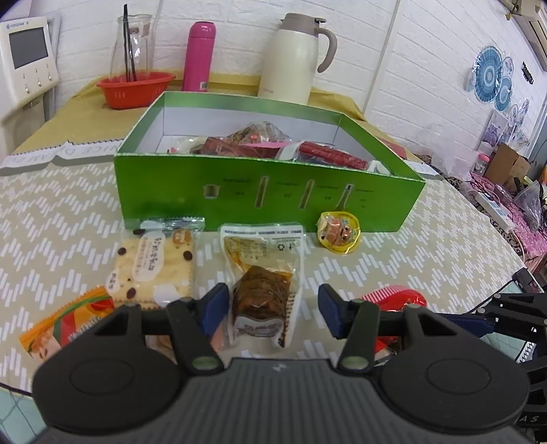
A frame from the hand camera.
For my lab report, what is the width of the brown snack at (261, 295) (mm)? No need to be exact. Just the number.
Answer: 30
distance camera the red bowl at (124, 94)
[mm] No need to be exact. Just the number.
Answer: 380
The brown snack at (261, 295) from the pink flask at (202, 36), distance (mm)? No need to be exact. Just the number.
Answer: 562
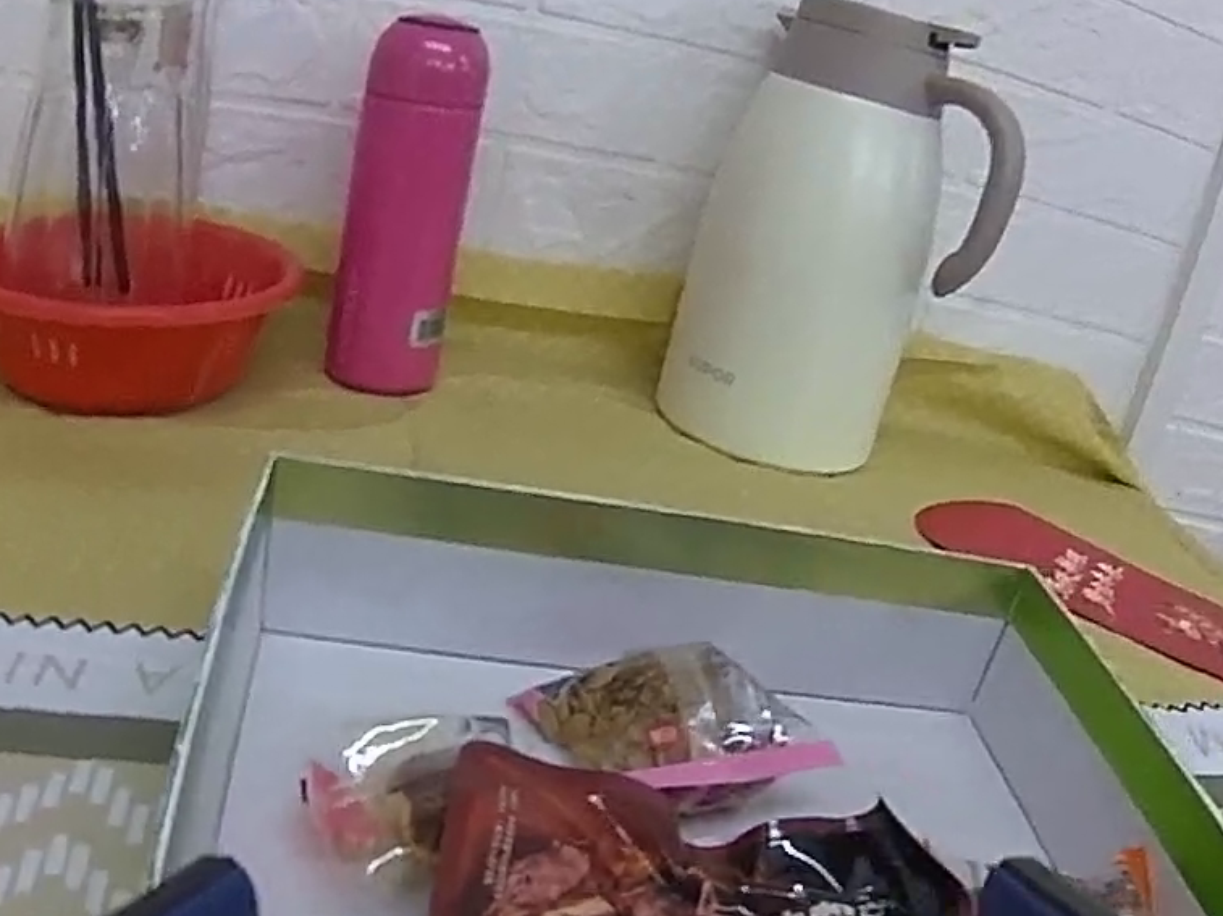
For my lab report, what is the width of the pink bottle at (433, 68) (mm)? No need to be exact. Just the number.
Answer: 61
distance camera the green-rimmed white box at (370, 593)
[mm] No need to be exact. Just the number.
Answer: 400
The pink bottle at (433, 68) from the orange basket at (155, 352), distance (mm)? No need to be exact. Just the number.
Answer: 195
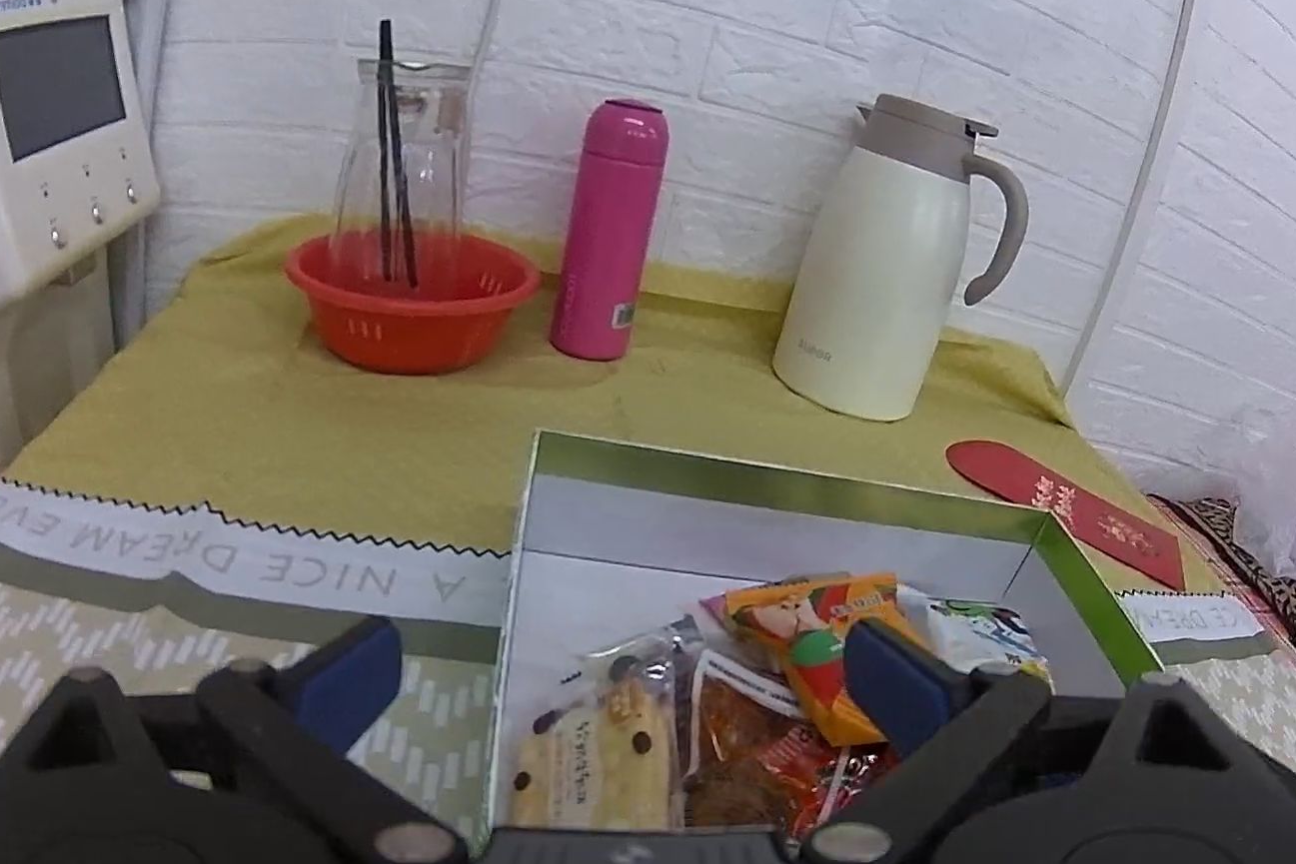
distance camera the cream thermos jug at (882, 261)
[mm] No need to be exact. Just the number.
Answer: 537
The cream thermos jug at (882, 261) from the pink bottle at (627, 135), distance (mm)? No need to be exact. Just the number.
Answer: 214
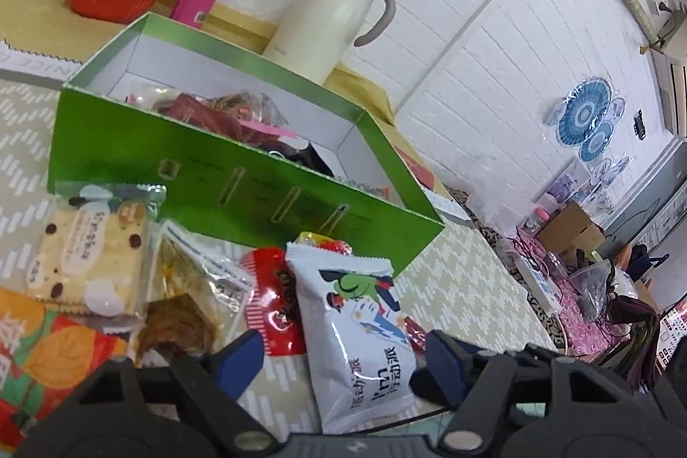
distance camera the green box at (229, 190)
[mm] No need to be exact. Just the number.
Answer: 191
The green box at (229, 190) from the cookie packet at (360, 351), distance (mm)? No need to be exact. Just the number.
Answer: 113
